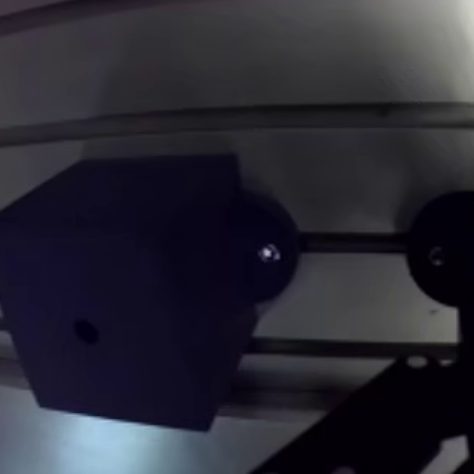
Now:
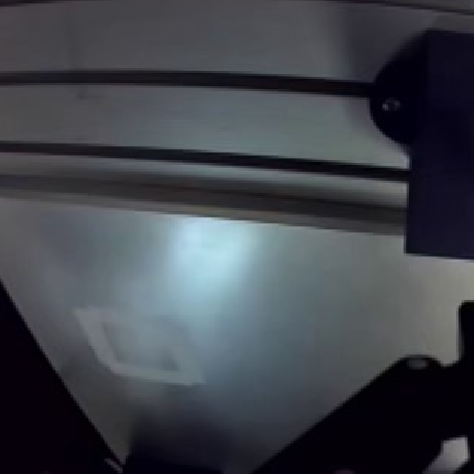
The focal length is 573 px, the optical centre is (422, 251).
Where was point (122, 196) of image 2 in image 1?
out of view
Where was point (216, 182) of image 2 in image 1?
out of view
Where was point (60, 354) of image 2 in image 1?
out of view
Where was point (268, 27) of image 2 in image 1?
out of view
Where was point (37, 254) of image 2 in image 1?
out of view
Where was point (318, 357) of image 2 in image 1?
out of view
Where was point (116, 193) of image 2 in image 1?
out of view
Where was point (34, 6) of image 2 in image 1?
out of view
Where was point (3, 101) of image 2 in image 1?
out of view
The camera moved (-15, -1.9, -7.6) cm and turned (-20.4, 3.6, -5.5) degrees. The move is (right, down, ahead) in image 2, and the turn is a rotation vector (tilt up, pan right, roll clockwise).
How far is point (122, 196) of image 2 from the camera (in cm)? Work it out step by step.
Same point in image 1: out of view, so can't triangulate
Estimated depth ≈ 30.5 cm
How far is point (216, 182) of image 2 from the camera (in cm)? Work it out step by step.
Same point in image 1: out of view, so can't triangulate
Estimated depth ≈ 31.0 cm
